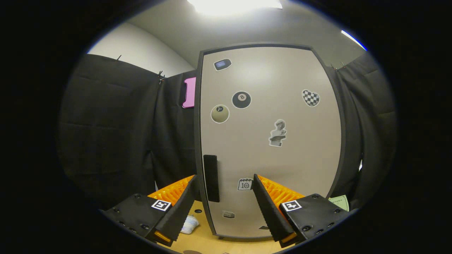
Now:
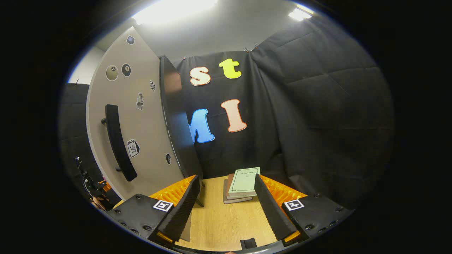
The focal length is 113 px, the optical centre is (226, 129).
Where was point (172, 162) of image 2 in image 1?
hidden
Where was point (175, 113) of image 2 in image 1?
hidden
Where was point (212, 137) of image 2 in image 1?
hidden
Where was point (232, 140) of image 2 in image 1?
hidden
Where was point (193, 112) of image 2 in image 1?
hidden
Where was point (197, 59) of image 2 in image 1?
hidden
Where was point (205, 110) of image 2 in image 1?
hidden
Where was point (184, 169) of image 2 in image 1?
hidden
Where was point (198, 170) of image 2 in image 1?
hidden
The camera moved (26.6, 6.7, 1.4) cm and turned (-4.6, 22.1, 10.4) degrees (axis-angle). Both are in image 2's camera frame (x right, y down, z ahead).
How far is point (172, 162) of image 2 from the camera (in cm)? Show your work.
In image 1: hidden, so can't triangulate
Estimated depth ≈ 35.4 cm
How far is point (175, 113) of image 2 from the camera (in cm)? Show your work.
In image 1: hidden, so can't triangulate
Estimated depth ≈ 45.8 cm
